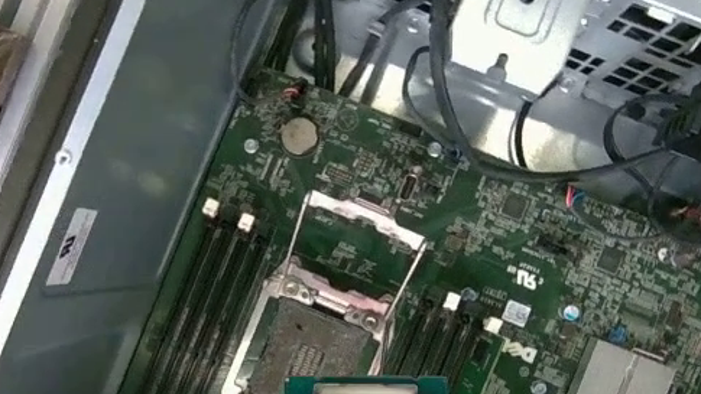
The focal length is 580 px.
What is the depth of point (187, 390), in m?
0.315
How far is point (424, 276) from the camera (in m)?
0.312
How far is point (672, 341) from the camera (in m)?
0.305
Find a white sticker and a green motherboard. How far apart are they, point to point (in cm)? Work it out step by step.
White sticker: at (81, 224), depth ≈ 20.9 cm
Green motherboard: at (583, 345), depth ≈ 30.7 cm
Difference across the image ≈ 23.5 cm
Depth difference = 30.7 - 20.9 = 9.8 cm
Distance = √(difference across the image² + depth difference²) = √(23.5² + 9.8²) = 25.5 cm
